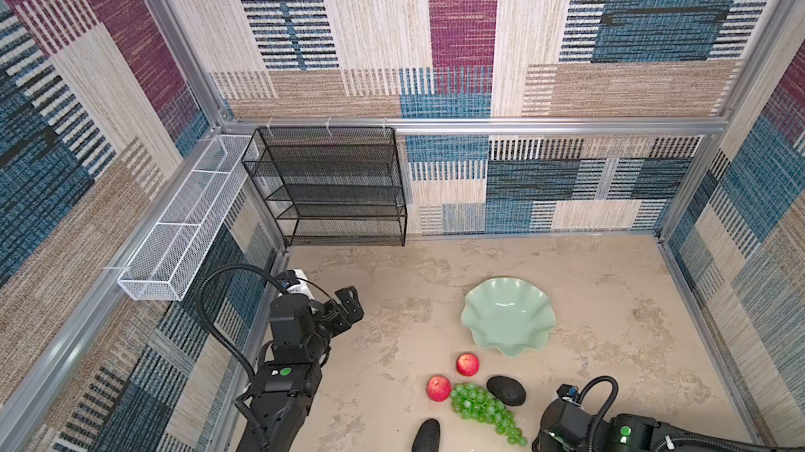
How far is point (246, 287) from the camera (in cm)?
108.3
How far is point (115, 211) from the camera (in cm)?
67.0
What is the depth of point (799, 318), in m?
0.780
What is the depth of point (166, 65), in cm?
79.3
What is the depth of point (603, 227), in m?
1.264
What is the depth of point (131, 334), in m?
0.700
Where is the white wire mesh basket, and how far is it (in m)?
(163, 266), 0.715 m
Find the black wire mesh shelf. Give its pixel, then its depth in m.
(316, 185), 1.125 m
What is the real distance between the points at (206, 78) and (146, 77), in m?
0.144
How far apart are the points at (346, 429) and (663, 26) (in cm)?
107.6
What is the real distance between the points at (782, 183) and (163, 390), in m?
1.295
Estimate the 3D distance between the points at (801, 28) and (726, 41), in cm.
12.2
